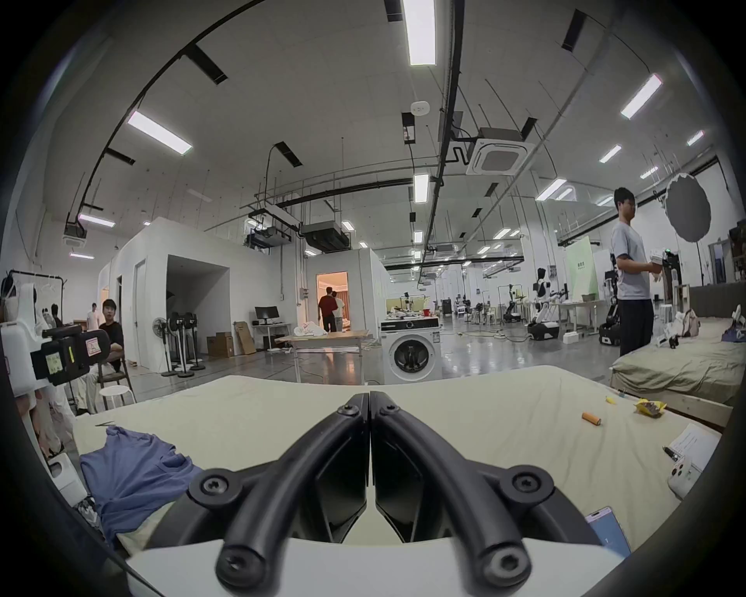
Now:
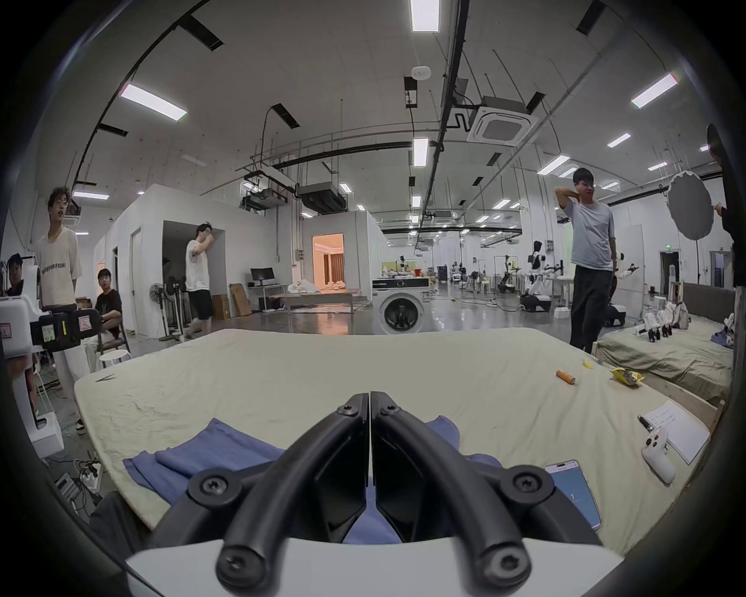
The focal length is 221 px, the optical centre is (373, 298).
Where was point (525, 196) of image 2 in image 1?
[524, 223]
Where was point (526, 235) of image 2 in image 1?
[528, 263]
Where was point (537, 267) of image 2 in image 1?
[543, 294]
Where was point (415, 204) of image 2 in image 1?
[417, 240]
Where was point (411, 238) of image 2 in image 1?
[414, 273]
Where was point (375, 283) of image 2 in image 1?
[384, 326]
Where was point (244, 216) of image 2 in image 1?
[249, 254]
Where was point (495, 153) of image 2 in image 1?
[493, 183]
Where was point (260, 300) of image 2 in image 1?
[265, 338]
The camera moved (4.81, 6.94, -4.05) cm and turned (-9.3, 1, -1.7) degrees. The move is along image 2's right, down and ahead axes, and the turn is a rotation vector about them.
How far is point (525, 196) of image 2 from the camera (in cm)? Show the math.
Match in image 1: (524, 223)
Lens distortion: too large to triangulate
Depth ≈ 564.3 cm
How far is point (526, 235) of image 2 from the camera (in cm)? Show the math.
Match in image 1: (528, 263)
Lens distortion: too large to triangulate
Depth ≈ 594.5 cm
